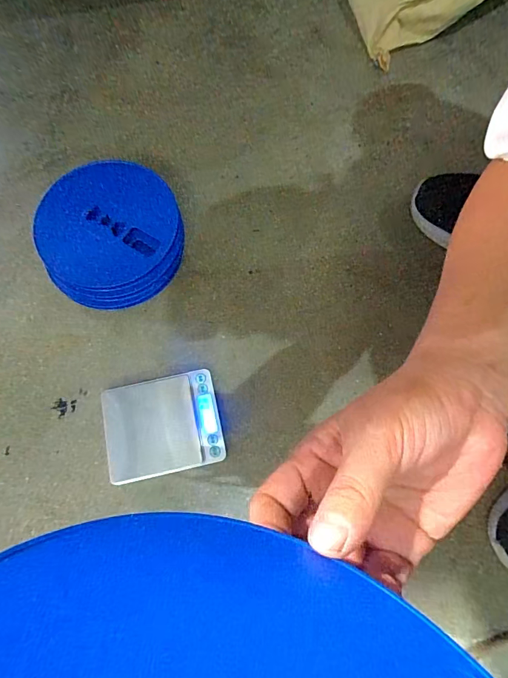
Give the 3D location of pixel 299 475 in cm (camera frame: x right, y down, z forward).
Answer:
(2.2, 6.6, 18.8)

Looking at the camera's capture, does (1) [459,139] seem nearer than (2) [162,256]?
No

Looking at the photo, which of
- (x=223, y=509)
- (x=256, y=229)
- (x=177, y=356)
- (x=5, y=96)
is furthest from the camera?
(x=5, y=96)

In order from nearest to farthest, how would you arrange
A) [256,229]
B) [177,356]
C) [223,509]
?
[223,509], [177,356], [256,229]

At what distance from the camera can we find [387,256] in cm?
51.1

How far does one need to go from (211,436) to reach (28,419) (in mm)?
212

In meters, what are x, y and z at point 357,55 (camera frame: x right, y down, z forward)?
(0.157, -0.427, 0.591)

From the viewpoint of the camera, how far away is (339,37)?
60.7cm

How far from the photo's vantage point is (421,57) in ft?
1.960

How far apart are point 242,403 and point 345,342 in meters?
0.145

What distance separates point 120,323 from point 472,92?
23.61 inches

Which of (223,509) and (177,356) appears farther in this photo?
(177,356)

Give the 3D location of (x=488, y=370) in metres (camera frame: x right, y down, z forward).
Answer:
(0.118, 0.016, 0.196)

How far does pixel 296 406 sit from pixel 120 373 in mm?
209

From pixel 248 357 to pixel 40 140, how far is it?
0.451 meters

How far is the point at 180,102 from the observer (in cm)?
60.4

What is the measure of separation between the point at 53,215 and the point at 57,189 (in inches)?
1.49

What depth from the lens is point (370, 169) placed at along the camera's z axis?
54.8 cm

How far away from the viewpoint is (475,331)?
20.6cm

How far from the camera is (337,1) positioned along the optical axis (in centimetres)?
64.5

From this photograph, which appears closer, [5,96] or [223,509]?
[223,509]

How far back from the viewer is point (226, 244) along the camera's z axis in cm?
51.5

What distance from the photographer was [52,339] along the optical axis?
0.476m
